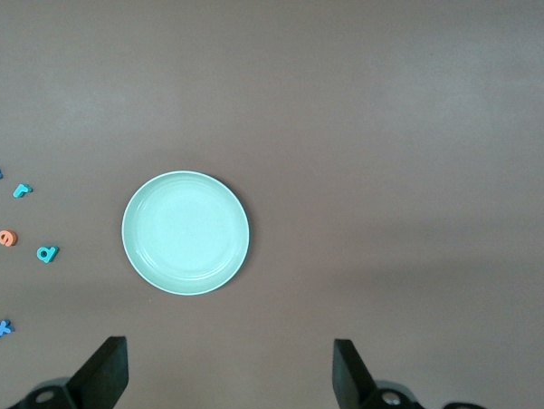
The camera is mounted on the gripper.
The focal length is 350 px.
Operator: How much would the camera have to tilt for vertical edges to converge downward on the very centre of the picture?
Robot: 9°
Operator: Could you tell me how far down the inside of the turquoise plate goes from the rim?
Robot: 0.020 meters
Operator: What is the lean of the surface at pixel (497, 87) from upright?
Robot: 90°
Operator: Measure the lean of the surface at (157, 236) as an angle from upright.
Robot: 88°
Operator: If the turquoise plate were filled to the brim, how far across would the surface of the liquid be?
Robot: 0.188 meters
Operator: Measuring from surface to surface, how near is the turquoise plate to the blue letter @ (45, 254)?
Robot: 0.121 meters
